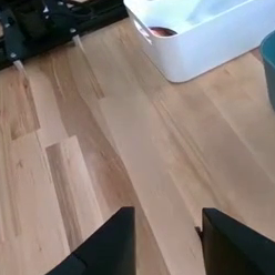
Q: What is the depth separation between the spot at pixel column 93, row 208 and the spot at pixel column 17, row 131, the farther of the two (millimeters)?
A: 113
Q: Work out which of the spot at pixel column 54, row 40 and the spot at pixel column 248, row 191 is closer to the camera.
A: spot at pixel column 248, row 191
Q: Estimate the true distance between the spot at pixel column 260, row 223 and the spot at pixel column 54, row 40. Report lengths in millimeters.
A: 446
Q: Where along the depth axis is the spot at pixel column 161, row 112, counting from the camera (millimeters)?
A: 473
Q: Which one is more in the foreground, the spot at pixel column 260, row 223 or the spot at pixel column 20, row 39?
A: spot at pixel column 260, row 223
